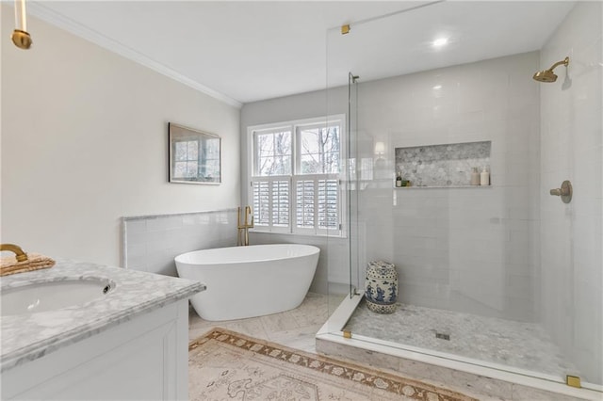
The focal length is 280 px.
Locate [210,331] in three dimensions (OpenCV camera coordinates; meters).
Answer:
(-0.80, 1.15, 2.47)

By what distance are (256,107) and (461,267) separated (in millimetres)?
3026

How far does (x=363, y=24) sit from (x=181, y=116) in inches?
77.9

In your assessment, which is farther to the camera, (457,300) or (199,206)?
(199,206)

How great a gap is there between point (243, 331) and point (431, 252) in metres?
1.86

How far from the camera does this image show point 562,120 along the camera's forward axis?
6.45 feet

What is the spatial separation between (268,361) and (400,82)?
2.73m

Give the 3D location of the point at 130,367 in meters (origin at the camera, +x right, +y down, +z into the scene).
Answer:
(-0.46, 0.45, 0.76)

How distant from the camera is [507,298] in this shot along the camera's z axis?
237 cm

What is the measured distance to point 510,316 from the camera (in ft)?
7.66

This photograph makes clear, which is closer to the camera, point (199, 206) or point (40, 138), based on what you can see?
point (40, 138)

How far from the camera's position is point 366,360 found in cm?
198

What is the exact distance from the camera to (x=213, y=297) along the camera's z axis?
2.60 m

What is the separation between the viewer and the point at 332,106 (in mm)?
3311

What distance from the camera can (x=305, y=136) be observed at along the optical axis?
357 centimetres

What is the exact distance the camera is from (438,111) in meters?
2.60

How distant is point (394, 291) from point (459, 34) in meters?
2.28

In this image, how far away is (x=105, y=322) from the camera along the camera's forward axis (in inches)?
26.7

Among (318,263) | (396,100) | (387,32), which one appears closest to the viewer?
(387,32)

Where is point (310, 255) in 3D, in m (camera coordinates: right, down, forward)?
(0.09, 0.57, 2.93)

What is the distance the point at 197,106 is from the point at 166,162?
0.79m

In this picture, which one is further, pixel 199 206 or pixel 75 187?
pixel 199 206

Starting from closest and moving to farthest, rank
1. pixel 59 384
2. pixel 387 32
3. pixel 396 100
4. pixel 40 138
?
pixel 59 384 → pixel 40 138 → pixel 387 32 → pixel 396 100
